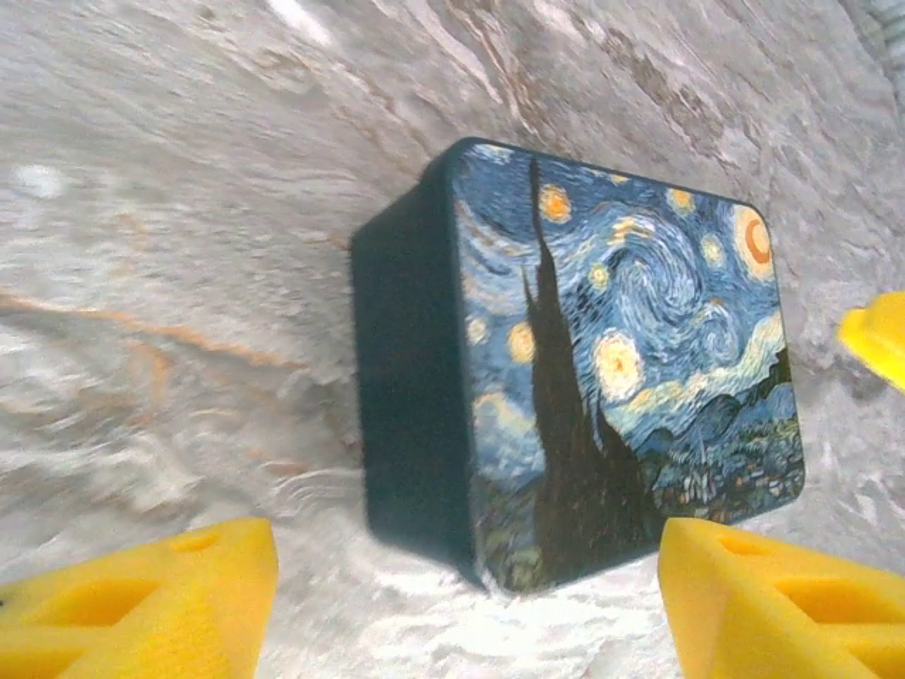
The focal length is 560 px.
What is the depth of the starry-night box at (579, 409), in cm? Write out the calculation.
Physical span ≈ 12.6 cm
Edge pixels: (561, 159), (591, 572)
Span in pixels = sqrt((591 - 561)^2 + (572 - 159)^2) = 414 px
Distance = focal length * physical span / span in pixels = 560 * 12.6 / 414 = 17.0 cm
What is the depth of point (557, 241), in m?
0.172
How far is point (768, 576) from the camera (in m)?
0.069
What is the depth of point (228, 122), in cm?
19.5
